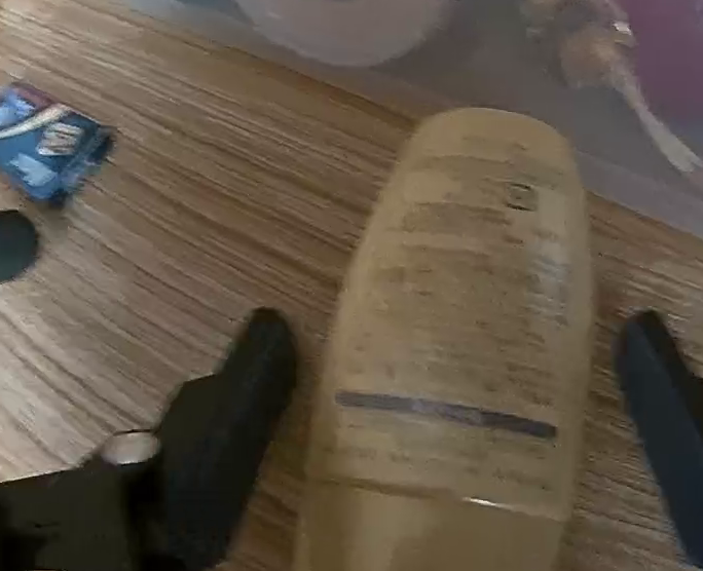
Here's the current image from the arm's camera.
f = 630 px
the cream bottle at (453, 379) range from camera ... 9.8cm
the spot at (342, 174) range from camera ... 15.3cm
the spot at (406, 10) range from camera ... 12.4cm
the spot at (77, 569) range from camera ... 6.3cm
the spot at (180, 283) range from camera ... 14.3cm
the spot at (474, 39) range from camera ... 12.0cm
